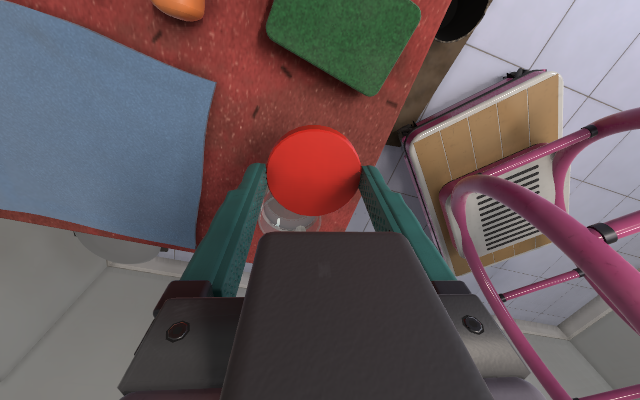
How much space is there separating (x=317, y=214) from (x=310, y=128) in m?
0.062

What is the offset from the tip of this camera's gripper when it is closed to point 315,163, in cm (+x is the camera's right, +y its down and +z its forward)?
(0.1, -0.7, -1.0)

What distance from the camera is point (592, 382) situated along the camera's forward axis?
1500mm

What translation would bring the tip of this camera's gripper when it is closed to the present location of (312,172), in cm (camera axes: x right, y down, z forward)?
(-0.1, -0.1, -0.7)

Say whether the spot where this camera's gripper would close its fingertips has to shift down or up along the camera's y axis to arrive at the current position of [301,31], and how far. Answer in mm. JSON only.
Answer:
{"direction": "up", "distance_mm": 101}

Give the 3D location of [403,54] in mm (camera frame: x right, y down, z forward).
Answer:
(71, -124, 210)

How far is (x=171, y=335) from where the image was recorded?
53mm

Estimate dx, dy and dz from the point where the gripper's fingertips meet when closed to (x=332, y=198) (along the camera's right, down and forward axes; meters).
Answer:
(0.013, 0.016, 0.005)

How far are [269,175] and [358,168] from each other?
0.058m

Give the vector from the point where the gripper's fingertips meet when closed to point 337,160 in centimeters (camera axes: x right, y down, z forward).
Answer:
(1.6, -0.9, -1.0)

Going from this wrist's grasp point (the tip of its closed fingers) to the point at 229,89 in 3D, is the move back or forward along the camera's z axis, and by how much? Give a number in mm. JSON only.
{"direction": "forward", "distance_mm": 50}

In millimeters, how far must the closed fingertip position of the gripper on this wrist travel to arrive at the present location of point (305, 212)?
28

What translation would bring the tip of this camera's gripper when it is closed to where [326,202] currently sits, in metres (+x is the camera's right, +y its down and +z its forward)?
(0.009, 0.018, 0.006)

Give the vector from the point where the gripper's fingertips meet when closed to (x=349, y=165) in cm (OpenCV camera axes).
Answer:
(2.4, -0.6, -0.8)

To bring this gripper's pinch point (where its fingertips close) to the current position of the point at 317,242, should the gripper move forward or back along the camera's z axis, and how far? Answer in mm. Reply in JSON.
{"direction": "back", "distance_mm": 120}

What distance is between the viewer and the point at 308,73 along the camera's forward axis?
0.214 m

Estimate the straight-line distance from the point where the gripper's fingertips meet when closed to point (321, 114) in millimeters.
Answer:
91

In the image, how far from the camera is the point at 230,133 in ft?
0.778

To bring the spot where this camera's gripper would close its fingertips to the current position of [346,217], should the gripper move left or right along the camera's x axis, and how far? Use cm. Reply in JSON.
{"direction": "right", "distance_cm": 3.6}

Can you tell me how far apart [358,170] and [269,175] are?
0.192 ft
